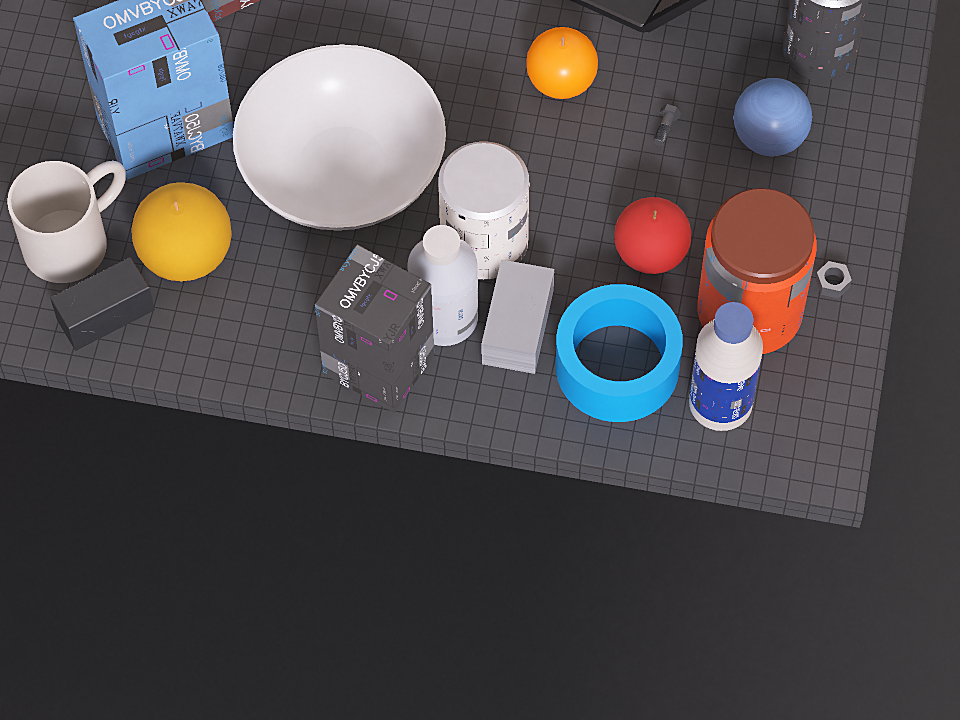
(1) How far from the camera would you say the box at (102, 303) is?
A. 4.43 m B. 2.33 m C. 16.00 m D. 8.42 m
Solution: B
(2) How far from the camera would you say the bolt at (666, 123) is?
A. 1.56 m B. 3.82 m C. 2.44 m D. 5.98 m
Solution: C
(3) How far from the camera would you say the spot at pixel (314, 329) is?
A. 18.70 m B. 4.71 m C. 2.37 m D. 9.39 m
Solution: C
(4) How far from the camera would you say the spot at pixel (202, 97) is?
A. 3.77 m B. 9.50 m C. 2.37 m D. 5.99 m
Solution: C
(5) How far from the camera would you say the spot at pixel (610, 631) is?
A. 3.22 m B. 5.80 m C. 0.99 m D. 1.79 m
Solution: A
(6) How far from the camera would you say the spot at pixel (517, 712) is?
A. 4.97 m B. 7.77 m C. 3.18 m
Solution: C
(7) Tell me the distance from the camera to the spot at pixel (460, 213).
A. 3.55 m B. 2.29 m
Solution: B
(8) Looking at this photo, what's the depth of the spot at pixel (350, 152)?
A. 2.44 m B. 1.66 m
Solution: A
